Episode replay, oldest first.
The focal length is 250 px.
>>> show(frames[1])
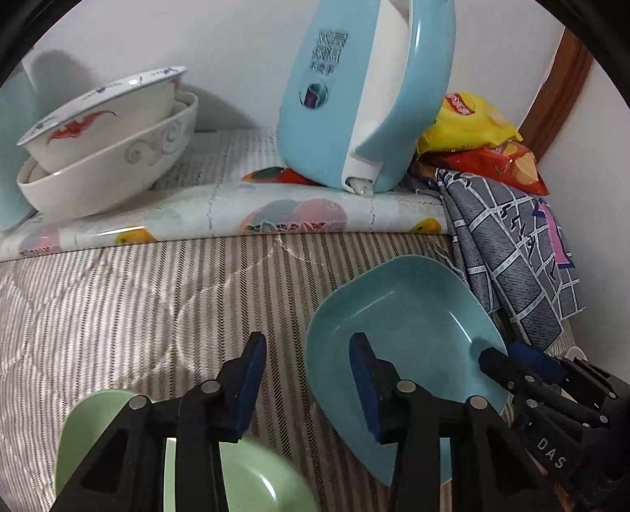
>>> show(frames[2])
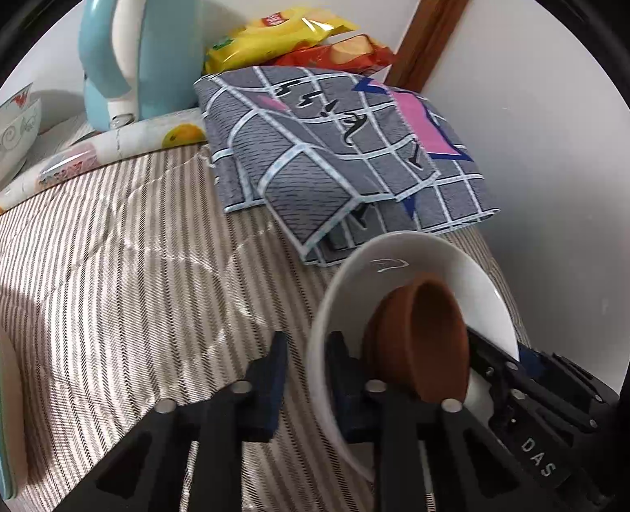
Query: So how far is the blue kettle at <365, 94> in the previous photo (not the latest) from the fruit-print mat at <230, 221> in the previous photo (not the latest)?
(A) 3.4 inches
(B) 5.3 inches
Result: B
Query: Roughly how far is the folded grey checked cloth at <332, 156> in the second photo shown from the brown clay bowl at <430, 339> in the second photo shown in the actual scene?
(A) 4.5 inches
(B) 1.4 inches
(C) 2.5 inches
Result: A
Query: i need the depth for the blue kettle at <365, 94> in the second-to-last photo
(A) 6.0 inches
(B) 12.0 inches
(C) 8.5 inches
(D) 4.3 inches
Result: A
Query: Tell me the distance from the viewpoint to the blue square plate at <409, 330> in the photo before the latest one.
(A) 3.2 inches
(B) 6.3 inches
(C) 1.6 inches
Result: B
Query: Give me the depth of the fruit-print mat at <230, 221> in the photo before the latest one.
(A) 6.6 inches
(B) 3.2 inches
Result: A
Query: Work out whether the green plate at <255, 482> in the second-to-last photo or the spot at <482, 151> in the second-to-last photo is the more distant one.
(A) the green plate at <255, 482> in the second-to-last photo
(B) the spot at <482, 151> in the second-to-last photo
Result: B
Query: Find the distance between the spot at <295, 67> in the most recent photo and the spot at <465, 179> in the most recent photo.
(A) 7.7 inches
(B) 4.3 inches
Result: A
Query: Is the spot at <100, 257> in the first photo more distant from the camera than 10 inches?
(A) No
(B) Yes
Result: A
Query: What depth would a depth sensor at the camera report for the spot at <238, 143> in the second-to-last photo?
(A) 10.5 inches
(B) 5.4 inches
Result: A
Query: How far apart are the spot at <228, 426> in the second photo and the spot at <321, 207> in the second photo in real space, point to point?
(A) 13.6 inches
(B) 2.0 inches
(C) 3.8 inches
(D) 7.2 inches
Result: C
